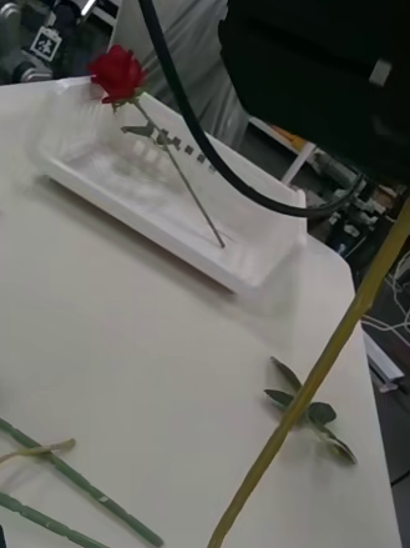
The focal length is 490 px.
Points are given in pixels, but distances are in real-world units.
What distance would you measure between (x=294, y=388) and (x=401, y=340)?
2.823m

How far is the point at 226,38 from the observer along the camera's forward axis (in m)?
0.132

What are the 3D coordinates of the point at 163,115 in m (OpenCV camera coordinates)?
(-0.067, -0.261, 0.821)

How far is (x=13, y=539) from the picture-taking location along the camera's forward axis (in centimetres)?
28.4

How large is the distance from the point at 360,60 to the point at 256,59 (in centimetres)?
2.7

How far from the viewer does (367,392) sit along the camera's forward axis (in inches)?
26.03

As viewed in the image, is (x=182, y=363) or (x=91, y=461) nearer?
(x=91, y=461)

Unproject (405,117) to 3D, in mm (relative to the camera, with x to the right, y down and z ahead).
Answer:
(46, -36, 111)

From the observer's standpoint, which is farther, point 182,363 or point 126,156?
point 126,156

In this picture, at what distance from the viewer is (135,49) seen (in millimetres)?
1464

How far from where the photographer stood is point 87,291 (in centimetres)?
51.0

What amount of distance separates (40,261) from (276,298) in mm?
362

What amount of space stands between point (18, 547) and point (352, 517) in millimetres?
307

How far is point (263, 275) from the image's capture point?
673 mm

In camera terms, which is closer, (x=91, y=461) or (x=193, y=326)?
(x=91, y=461)

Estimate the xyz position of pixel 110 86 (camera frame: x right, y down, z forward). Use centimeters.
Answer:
(-12.7, -25.2, 67.3)

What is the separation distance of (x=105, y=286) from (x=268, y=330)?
232mm

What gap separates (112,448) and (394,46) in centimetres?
33.9

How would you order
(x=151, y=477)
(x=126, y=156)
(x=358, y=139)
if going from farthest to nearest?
1. (x=126, y=156)
2. (x=151, y=477)
3. (x=358, y=139)

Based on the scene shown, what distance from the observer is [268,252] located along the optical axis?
2.491ft

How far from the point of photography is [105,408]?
399 millimetres

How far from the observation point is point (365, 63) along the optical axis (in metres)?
0.120

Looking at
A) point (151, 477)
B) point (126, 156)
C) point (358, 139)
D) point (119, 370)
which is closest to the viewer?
point (358, 139)
